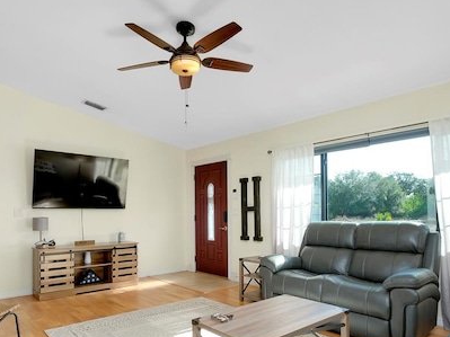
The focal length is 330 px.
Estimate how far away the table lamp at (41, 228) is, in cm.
446.1
